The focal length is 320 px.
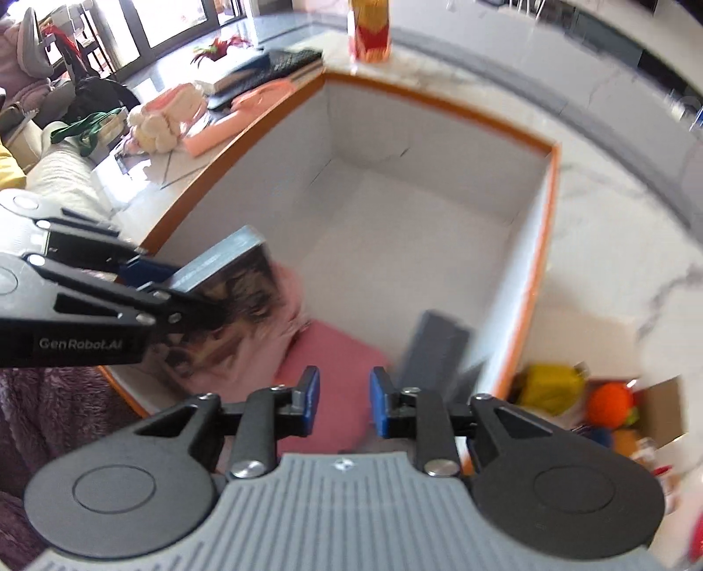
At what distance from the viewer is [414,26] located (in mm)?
1353

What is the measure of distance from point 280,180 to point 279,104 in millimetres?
76

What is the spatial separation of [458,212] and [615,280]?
0.206 meters

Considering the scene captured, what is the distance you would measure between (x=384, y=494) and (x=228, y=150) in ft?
0.782

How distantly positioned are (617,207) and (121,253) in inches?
21.15

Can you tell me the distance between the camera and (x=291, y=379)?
0.232 m

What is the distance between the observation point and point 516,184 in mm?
251

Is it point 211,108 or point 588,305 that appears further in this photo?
point 211,108

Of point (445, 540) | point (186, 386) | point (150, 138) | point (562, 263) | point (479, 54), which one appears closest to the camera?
point (445, 540)

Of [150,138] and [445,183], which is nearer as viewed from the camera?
[445,183]

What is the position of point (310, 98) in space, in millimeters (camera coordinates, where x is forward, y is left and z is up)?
(259, 31, 185)

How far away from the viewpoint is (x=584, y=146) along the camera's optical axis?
369 mm

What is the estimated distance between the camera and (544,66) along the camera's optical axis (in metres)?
1.031

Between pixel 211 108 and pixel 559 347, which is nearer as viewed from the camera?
pixel 559 347

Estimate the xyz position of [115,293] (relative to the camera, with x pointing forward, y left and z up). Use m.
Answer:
(0.115, 0.099, 0.002)

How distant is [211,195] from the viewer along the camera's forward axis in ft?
0.720

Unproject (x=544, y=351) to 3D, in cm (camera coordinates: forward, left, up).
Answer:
(22.3, -16.0, -4.2)

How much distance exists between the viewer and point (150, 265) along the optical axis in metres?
0.159

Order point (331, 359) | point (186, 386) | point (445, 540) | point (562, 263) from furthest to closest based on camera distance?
point (562, 263) → point (331, 359) → point (186, 386) → point (445, 540)

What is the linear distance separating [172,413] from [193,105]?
45.8 cm

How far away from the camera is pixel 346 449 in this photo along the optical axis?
0.213 meters

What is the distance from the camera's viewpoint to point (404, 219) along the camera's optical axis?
0.315m

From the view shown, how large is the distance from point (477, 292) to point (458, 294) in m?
0.019
